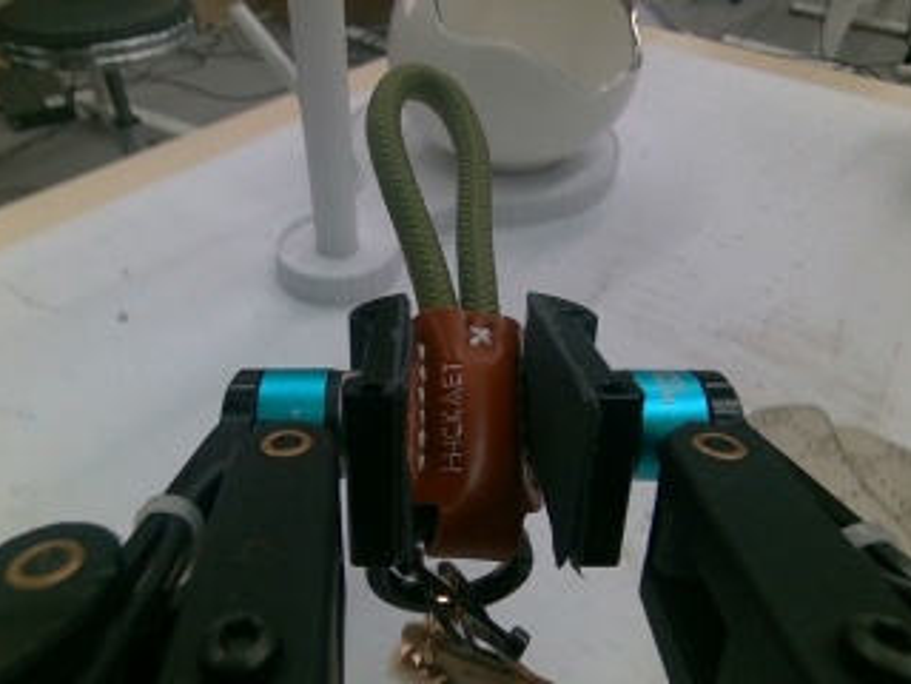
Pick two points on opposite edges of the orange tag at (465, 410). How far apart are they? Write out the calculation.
Physical span ≈ 4.1 cm
Edges: (454, 310), (483, 556)
Span in pixels = √((483 − 454)² + (556 − 310)²) = 248 px
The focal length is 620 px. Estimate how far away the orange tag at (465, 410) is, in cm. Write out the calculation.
Distance = focal length × physical span / span in pixels = 620 × 4.1 / 248 = 10.2 cm
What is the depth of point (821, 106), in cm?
47.0
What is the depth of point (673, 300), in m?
0.289
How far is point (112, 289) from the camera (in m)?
0.284
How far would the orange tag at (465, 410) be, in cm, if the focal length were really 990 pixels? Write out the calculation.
Distance = focal length × physical span / span in pixels = 990 × 4.1 / 248 = 16.4 cm
